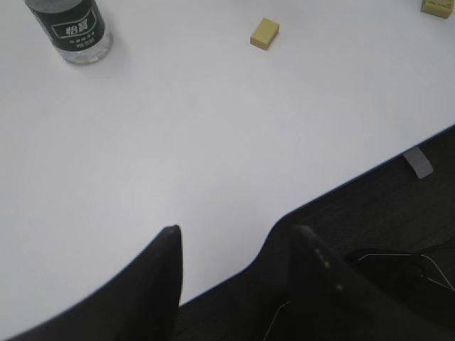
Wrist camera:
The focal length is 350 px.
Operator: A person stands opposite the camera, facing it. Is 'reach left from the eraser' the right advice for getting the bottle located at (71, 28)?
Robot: No.
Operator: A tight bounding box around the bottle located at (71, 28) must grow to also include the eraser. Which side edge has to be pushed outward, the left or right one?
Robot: Right.
